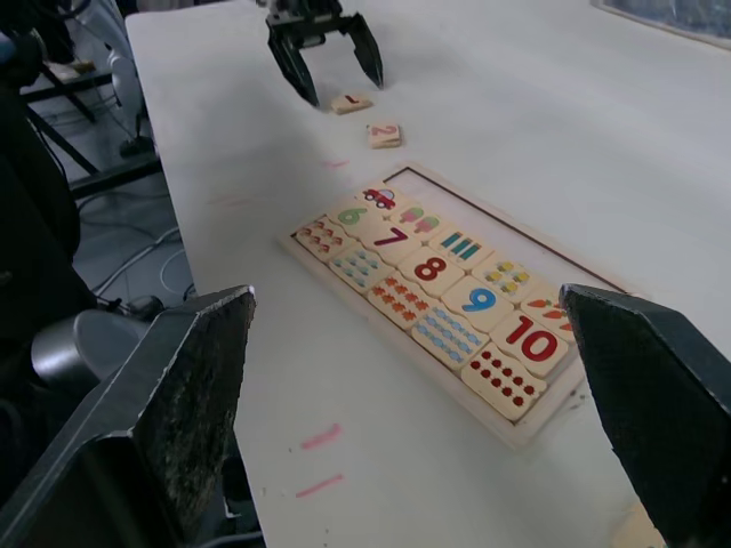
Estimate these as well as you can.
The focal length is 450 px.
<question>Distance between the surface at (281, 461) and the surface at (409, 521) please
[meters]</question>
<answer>0.063 m</answer>
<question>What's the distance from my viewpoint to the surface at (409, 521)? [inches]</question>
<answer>7.3 in</answer>
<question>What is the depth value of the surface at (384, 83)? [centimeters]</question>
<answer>45.6 cm</answer>
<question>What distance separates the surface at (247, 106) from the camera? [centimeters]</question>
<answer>44.7 cm</answer>
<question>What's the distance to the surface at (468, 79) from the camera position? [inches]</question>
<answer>17.7 in</answer>
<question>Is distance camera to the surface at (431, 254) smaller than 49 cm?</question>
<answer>Yes</answer>
